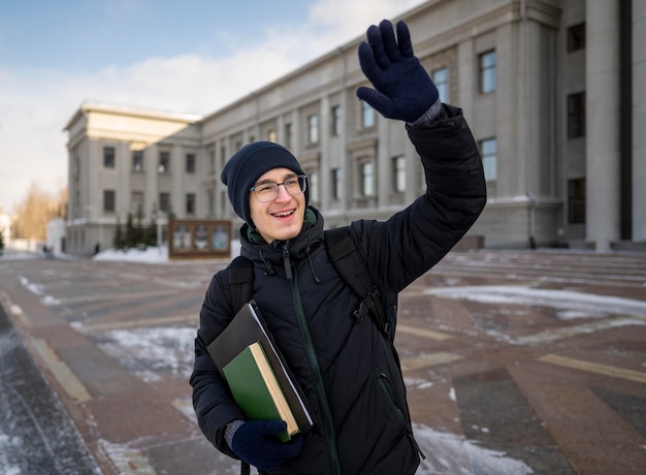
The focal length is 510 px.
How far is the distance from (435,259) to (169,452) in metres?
2.46

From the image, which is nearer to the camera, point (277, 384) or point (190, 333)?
point (277, 384)

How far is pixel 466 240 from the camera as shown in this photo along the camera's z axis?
75.7ft

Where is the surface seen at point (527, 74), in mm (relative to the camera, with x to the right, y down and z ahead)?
(9449, -7497, 23609)

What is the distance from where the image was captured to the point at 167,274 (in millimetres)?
18453

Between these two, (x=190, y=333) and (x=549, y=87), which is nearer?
(x=190, y=333)

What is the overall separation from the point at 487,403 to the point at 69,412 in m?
3.29

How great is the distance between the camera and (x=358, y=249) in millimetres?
1769

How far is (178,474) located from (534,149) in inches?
951

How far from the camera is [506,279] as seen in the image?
1327 centimetres

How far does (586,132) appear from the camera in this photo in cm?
2252

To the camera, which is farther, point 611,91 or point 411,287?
point 611,91

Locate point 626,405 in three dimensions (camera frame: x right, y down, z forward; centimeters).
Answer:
(228, 126, 385)

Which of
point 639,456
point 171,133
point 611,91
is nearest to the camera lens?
point 639,456

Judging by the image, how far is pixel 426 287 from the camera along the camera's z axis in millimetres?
11867

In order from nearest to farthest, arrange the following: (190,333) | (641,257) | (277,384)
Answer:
(277,384) < (190,333) < (641,257)

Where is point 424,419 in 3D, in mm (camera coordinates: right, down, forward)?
(739, 1325, 3723)

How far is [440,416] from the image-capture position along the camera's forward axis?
377cm

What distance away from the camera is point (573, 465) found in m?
2.96

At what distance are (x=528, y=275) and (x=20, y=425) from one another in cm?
1287

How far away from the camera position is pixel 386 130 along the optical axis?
31.2 metres

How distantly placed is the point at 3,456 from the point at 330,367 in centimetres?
283

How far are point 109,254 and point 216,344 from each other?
39806 millimetres
